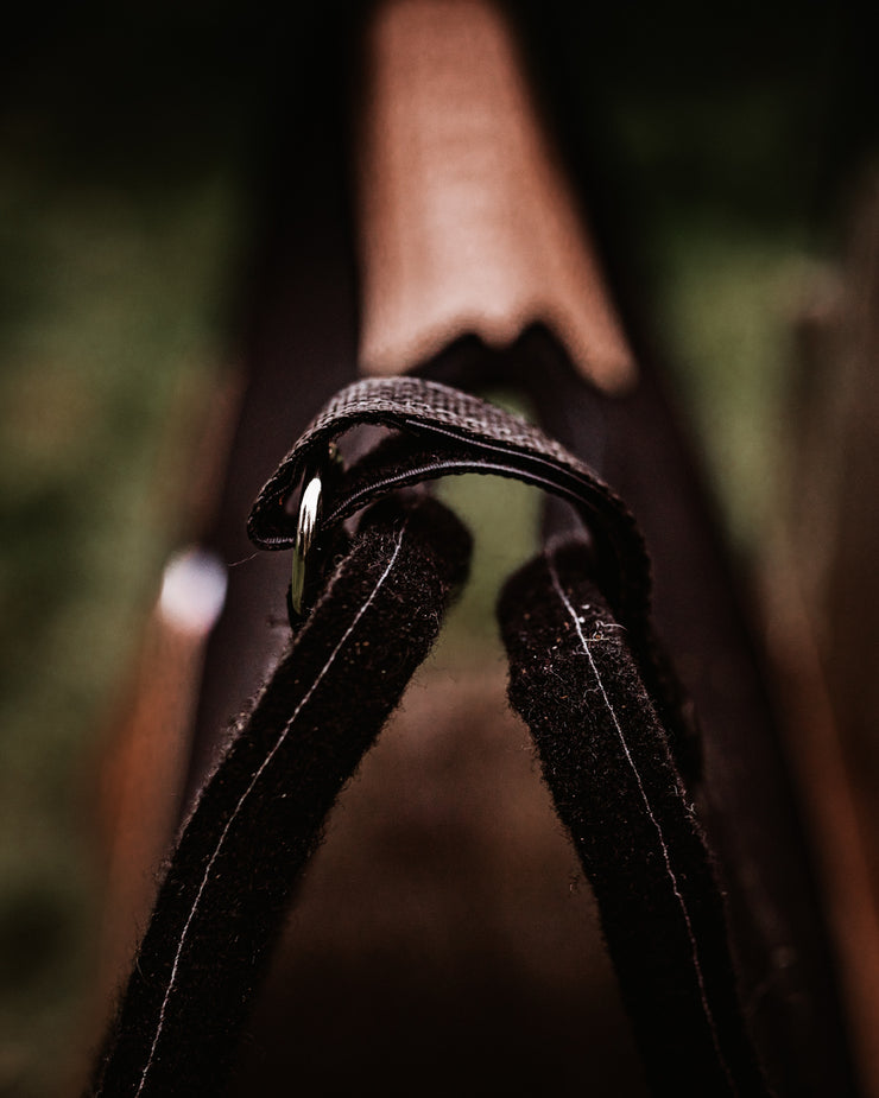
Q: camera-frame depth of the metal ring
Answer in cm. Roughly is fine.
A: 18
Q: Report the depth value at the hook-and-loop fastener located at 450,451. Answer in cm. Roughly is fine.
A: 18
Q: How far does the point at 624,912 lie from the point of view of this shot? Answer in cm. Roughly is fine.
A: 18
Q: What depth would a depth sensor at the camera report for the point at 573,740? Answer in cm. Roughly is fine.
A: 18
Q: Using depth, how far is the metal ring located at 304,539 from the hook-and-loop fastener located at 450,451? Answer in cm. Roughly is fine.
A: 3
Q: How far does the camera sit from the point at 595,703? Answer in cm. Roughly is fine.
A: 18
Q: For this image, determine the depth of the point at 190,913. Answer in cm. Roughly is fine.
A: 17
